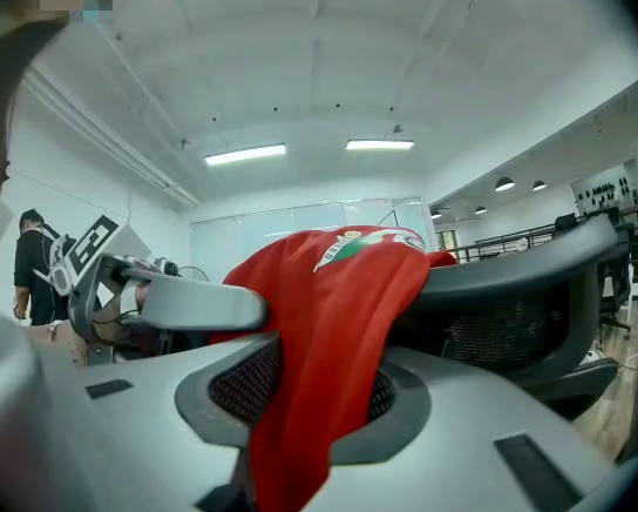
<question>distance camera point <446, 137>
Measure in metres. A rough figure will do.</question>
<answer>3.06</answer>
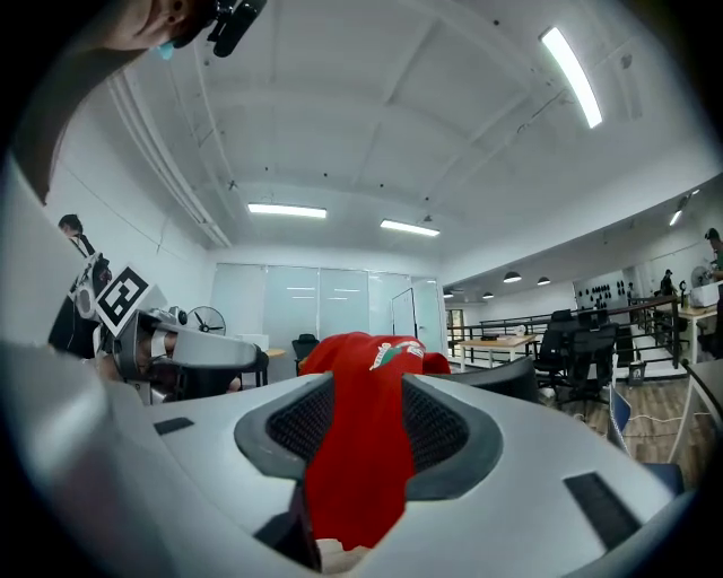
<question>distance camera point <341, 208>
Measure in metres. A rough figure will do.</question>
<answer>3.51</answer>
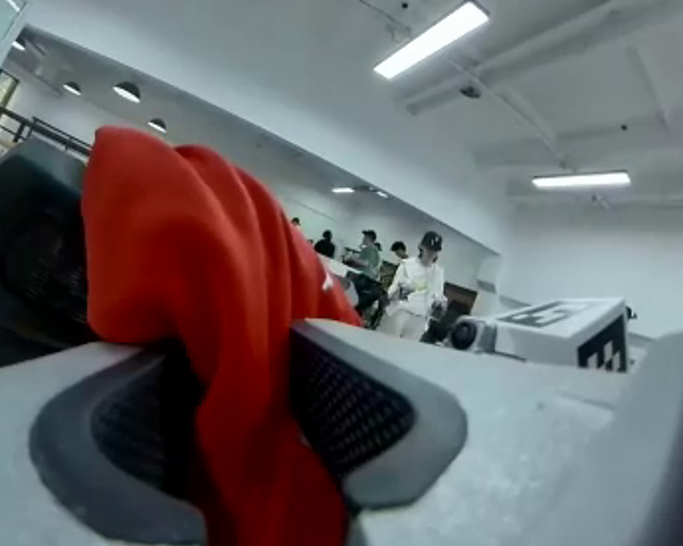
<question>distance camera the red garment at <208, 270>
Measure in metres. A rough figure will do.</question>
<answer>0.09</answer>
